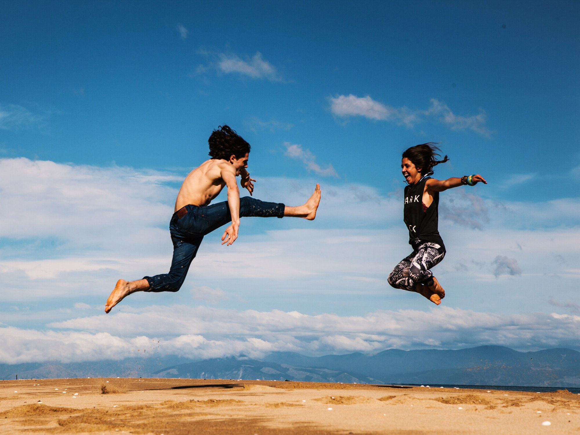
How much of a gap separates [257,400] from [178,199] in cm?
335

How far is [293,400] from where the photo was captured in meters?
6.86

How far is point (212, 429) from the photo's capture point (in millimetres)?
4656

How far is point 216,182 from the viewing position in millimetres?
7824

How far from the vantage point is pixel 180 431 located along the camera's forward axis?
4535 mm

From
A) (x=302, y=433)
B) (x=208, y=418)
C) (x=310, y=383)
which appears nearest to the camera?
(x=302, y=433)

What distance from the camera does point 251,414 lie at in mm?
5637

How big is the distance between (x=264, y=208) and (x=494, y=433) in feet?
15.1

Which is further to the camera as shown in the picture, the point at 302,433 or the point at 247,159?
the point at 247,159

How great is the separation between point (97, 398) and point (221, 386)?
2787mm

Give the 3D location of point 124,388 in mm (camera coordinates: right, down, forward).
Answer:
(-3370, 3476, 9906)

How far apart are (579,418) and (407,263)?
137 inches

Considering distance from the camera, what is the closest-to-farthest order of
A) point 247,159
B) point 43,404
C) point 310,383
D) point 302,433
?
point 302,433 → point 43,404 → point 247,159 → point 310,383

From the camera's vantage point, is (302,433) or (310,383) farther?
(310,383)

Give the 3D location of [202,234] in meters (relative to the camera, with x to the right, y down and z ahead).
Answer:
(-1.38, 0.26, 7.71)

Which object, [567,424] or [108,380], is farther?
[108,380]

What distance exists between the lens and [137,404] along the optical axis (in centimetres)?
673

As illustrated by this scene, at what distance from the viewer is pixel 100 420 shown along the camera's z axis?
5.39 meters

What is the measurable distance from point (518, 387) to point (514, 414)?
18.6ft

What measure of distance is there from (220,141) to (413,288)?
4.17 metres

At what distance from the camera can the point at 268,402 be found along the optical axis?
6.68 metres

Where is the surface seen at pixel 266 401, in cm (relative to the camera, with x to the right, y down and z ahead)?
(-32, 256, 675)

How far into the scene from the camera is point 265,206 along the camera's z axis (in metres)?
7.81
